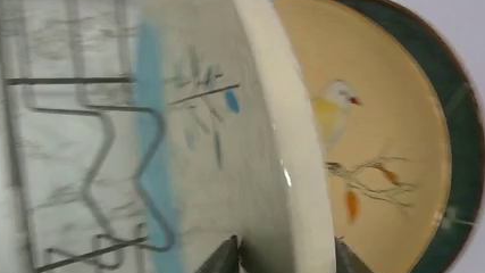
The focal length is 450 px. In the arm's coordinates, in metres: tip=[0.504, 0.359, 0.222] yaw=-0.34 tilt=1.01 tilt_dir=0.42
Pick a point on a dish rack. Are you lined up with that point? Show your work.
Dish rack: at (116, 253)
Going straight down, the gripper lands at: (218, 232)
Error right in the image ≈ 0.043 m (measured parallel to the ground, though from here the point appears left of the landing spot)
Error up in the image ≈ -0.064 m
Image right, in the arm's axes = (cos(yaw), sin(yaw)) = (cos(-0.34), sin(-0.34)) = (0.943, -0.333)
Image up, in the arm's axes = (-sin(yaw), cos(yaw)) = (0.333, 0.943)
Move = error right · image right + error up · image up = 0.043 · (0.943, -0.333) + (-0.064) · (0.333, 0.943) = (0.019, -0.075) m
Goal = tip + move = (0.504, 0.359) + (0.019, -0.075) = (0.523, 0.284) m
Length of the move = √(0.019² + (-0.075)²) = 0.077 m
Lined up (within 0.02 m)? 0.077 ≥ 0.02, so no
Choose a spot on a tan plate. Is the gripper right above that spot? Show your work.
Tan plate: at (381, 122)
Going straight down, the gripper lands at: (218, 232)
Error right in the image ≈ 0.099 m
Error up in the image ≈ 0.036 m
Image right, in the arm's axes = (cos(yaw), sin(yaw)) = (cos(-0.34), sin(-0.34)) = (0.943, -0.333)
Image up, in the arm's axes = (-sin(yaw), cos(yaw)) = (0.333, 0.943)
Move = error right · image right + error up · image up = 0.099 · (0.943, -0.333) + 0.036 · (0.333, 0.943) = (0.105, 0.001) m
Goal = tip + move = (0.504, 0.359) + (0.105, 0.001) = (0.609, 0.360) m
Length of the move = √(0.105² + 0.001²) = 0.105 m
Lined up (within 0.02 m)? 0.105 ≥ 0.02, so no
